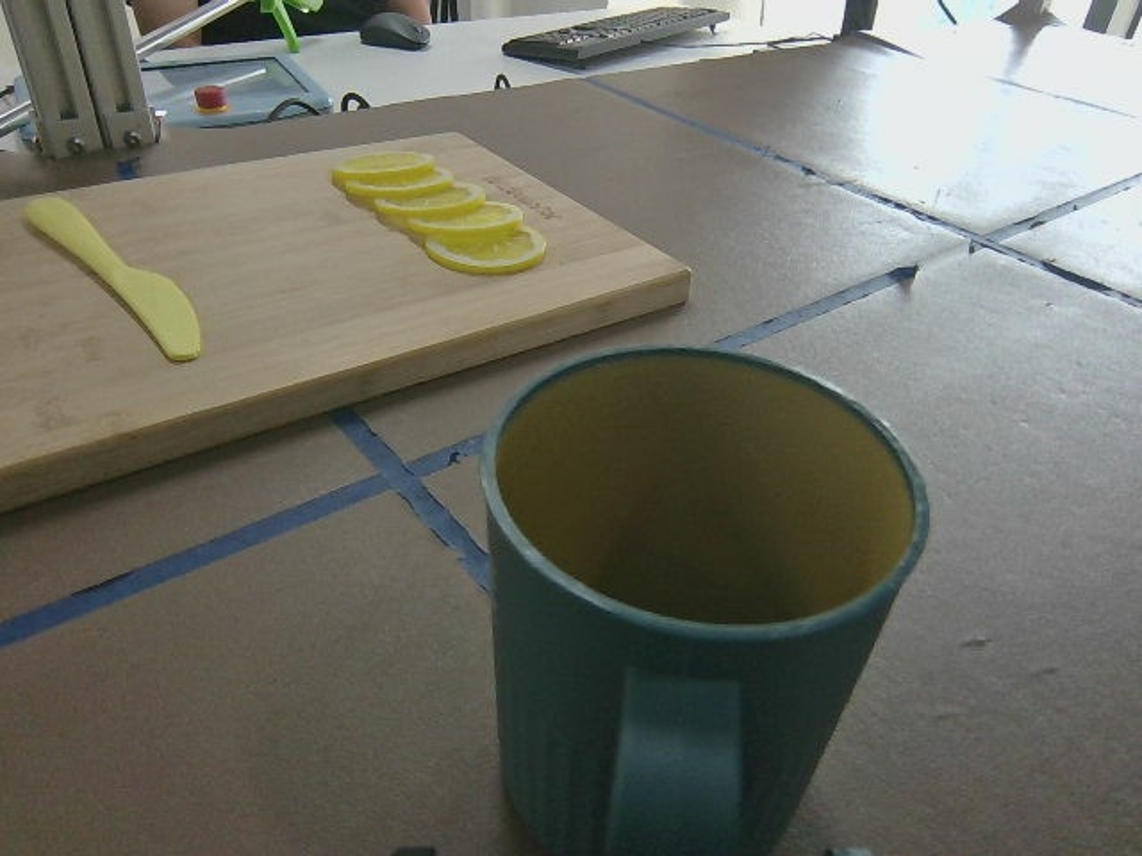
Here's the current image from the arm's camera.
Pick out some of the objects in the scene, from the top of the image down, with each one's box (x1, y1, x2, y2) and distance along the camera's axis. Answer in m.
1. black keyboard: [501, 7, 730, 66]; 1.239 m
2. black computer mouse: [360, 12, 430, 50]; 1.257 m
3. red button: [194, 86, 228, 112]; 0.843 m
4. wooden cutting board: [0, 134, 691, 510]; 0.357 m
5. yellow lemon slice: [334, 152, 435, 185]; 0.473 m
6. yellow lemon slice: [343, 168, 453, 200]; 0.443 m
7. yellow lemon slice: [373, 182, 485, 218]; 0.439 m
8. yellow plastic knife: [25, 196, 202, 362]; 0.346 m
9. yellow lemon slice: [407, 202, 523, 241]; 0.416 m
10. yellow lemon slice: [425, 225, 546, 275]; 0.405 m
11. teal cup: [482, 348, 928, 856]; 0.210 m

